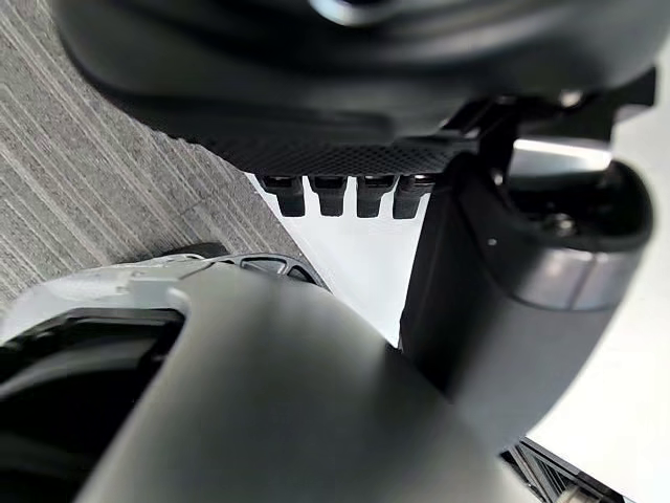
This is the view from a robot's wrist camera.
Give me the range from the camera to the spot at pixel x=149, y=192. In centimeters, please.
51.8 cm
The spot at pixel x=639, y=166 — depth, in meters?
0.099 m
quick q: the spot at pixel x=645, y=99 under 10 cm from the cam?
Yes
